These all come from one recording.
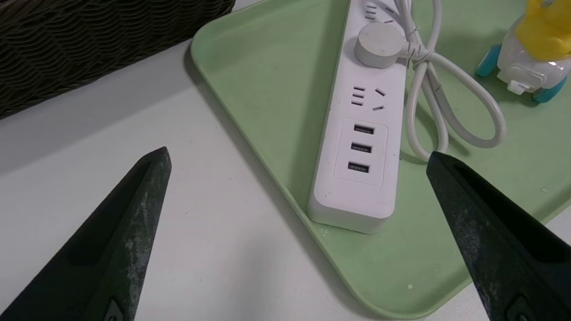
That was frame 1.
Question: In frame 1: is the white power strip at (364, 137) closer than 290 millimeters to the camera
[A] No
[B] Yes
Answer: [B] Yes

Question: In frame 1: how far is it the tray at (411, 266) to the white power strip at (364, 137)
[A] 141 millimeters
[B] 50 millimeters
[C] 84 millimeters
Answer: [C] 84 millimeters

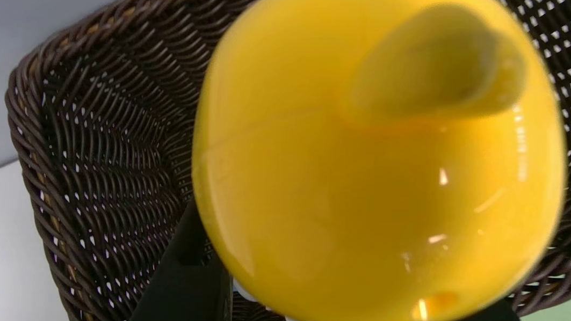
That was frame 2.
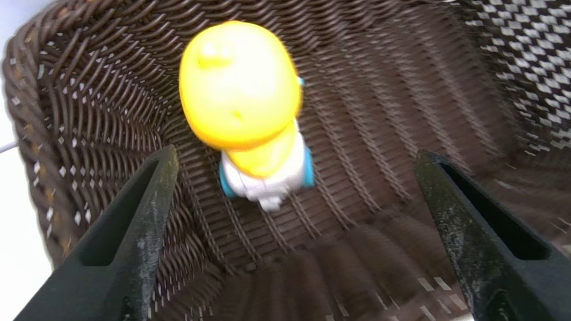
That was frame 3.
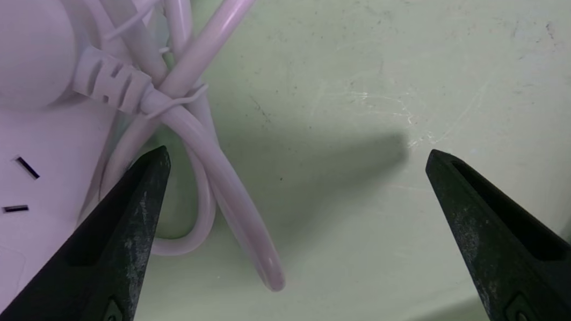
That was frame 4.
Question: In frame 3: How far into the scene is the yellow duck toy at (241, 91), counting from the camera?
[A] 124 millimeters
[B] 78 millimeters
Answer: [A] 124 millimeters

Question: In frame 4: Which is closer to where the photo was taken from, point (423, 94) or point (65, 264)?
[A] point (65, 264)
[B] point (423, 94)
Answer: [A] point (65, 264)

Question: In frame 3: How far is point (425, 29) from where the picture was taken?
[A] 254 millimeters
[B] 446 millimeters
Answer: [A] 254 millimeters

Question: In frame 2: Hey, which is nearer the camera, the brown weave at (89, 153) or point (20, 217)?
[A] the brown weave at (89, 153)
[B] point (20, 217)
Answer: [A] the brown weave at (89, 153)

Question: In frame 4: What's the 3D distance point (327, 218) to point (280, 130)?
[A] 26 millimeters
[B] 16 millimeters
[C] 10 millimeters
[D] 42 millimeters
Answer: [D] 42 millimeters

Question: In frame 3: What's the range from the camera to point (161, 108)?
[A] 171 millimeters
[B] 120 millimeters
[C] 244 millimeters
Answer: [C] 244 millimeters

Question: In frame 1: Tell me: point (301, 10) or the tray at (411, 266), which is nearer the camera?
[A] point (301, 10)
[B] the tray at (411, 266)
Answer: [B] the tray at (411, 266)

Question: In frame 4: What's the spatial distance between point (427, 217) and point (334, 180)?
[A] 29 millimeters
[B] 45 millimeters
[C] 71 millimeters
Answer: [B] 45 millimeters

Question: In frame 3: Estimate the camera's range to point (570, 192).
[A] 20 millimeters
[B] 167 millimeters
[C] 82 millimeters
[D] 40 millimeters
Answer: [B] 167 millimeters

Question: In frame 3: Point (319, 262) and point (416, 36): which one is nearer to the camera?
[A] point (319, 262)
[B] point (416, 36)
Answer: [A] point (319, 262)

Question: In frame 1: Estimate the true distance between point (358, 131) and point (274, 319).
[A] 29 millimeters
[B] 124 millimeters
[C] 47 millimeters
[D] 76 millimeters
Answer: [B] 124 millimeters

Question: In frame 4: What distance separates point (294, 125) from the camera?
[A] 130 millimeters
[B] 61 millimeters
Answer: [A] 130 millimeters

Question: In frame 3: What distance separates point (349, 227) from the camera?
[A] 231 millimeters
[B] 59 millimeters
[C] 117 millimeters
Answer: [A] 231 millimeters

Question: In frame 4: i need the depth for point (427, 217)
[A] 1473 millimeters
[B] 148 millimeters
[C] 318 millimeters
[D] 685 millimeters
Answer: [B] 148 millimeters

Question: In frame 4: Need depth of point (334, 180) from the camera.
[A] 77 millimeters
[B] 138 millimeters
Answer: [B] 138 millimeters

